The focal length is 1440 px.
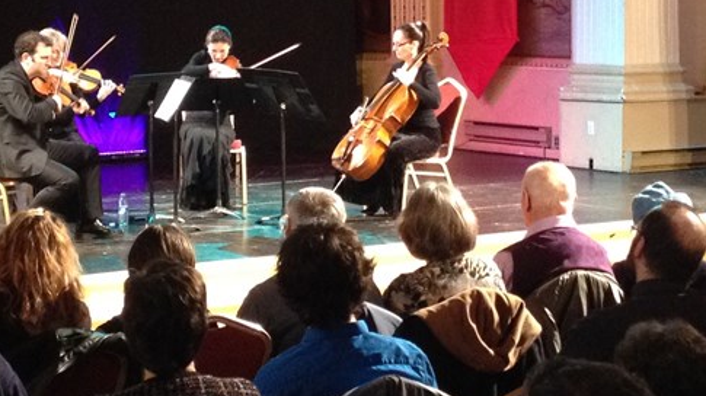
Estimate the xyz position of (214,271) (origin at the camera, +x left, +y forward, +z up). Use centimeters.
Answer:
(60, 629, -32)

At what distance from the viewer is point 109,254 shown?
7.28 meters

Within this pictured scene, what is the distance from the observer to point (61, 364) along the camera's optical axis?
3.35 meters

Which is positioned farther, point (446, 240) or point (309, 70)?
point (309, 70)

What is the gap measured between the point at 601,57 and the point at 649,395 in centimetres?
920

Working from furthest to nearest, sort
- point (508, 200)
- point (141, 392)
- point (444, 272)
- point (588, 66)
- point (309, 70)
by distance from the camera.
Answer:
point (309, 70) > point (588, 66) > point (508, 200) > point (444, 272) > point (141, 392)

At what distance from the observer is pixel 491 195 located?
30.7 feet

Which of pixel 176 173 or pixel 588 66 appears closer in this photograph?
pixel 176 173

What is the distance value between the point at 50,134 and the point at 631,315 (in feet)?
17.8

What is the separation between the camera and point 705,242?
136 inches

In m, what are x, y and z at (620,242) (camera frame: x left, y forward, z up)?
(-1.37, 7.34, -0.23)

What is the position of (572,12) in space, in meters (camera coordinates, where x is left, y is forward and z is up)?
(-1.70, 11.13, 1.44)

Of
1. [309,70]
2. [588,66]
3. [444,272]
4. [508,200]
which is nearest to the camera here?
[444,272]

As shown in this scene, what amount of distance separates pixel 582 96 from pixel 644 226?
751 centimetres

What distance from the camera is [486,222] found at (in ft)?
26.7

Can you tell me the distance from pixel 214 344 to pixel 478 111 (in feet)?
30.4

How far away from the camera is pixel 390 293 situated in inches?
146

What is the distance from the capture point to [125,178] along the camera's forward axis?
11.0m

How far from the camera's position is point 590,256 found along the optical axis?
414 centimetres

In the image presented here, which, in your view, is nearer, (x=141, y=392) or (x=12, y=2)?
(x=141, y=392)

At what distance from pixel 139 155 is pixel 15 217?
862 centimetres

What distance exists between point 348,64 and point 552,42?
8.23 ft

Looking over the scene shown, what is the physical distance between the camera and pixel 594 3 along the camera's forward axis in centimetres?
1088
